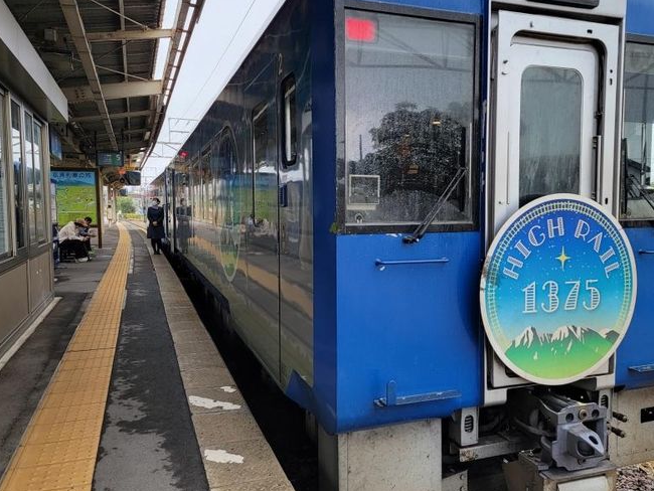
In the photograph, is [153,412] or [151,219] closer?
[153,412]

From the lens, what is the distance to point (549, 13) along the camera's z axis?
252cm

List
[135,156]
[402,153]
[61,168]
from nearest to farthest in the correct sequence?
[402,153] < [61,168] < [135,156]

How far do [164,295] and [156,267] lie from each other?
16.8ft

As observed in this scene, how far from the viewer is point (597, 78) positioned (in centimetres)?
263

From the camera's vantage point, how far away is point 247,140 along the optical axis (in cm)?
416

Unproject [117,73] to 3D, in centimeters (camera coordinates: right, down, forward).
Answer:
(-437, -358, 1136)

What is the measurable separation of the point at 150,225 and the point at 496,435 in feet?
57.8

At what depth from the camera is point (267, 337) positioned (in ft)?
12.1

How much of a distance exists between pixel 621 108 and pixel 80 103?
12.6 m

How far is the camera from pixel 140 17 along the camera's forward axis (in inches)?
322

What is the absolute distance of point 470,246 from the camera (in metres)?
2.49

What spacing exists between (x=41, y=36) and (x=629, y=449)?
8876mm

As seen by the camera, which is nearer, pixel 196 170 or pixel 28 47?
pixel 28 47

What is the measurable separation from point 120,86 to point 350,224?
437 inches

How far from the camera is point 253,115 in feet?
12.8

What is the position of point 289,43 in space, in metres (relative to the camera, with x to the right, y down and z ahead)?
(-0.20, -1.06, 2.83)

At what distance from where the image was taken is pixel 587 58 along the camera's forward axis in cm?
261

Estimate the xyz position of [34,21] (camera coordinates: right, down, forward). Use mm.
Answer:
(-4140, -3177, 7754)

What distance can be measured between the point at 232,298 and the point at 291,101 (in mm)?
2606

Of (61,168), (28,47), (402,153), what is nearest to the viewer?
(402,153)

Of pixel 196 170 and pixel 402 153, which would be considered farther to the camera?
pixel 196 170

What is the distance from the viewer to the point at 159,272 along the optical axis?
1299 cm
